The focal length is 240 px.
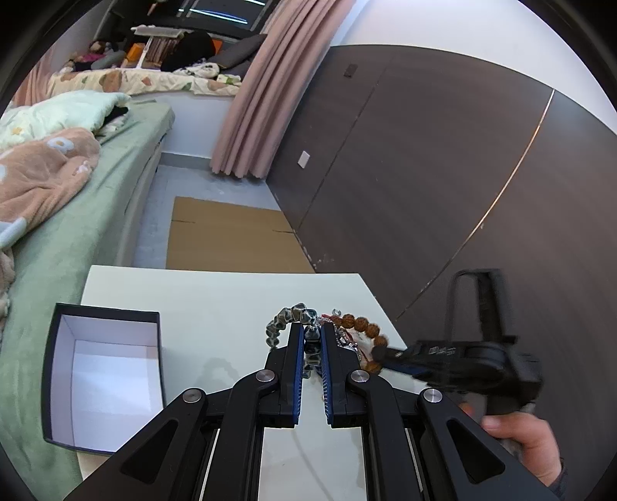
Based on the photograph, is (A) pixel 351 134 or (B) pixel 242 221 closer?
(A) pixel 351 134

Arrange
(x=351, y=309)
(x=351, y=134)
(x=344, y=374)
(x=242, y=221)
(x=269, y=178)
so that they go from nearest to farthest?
1. (x=344, y=374)
2. (x=351, y=309)
3. (x=351, y=134)
4. (x=242, y=221)
5. (x=269, y=178)

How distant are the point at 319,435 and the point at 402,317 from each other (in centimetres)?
61.4

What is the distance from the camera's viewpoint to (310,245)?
3.904 feet

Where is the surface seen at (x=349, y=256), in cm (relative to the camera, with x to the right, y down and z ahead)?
(16.0, -4.6, 95.3)

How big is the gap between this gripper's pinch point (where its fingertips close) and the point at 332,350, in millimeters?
36

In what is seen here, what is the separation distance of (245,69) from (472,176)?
154.5cm

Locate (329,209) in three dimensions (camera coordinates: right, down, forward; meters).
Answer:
(0.088, -0.273, 1.072)

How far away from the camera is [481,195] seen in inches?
20.26

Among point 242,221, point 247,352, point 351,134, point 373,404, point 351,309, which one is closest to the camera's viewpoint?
point 373,404

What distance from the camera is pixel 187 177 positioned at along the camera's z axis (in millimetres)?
1296

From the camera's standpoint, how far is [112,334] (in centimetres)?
15.1

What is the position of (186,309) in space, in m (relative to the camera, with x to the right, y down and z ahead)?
(-0.138, 0.046, 0.238)

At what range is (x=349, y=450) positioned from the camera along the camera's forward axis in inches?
7.49

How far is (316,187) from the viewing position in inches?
45.78

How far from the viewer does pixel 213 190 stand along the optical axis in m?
1.309

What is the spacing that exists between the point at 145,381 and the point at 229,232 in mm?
996

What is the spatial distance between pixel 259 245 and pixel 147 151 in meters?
0.670

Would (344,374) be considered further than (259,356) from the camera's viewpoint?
No

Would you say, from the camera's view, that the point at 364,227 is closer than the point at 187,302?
No

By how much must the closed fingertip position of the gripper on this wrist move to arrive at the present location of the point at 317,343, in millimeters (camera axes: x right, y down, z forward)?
(4, 3, -14)

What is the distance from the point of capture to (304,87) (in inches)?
48.29

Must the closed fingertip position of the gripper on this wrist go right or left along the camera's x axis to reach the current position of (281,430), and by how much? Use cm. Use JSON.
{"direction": "left", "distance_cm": 2.7}

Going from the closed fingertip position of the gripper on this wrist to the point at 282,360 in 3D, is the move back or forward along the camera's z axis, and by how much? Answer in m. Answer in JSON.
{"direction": "back", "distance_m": 0.042}

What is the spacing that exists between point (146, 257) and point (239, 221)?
546 millimetres

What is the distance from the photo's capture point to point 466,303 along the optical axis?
552 millimetres

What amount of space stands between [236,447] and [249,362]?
0.648 feet
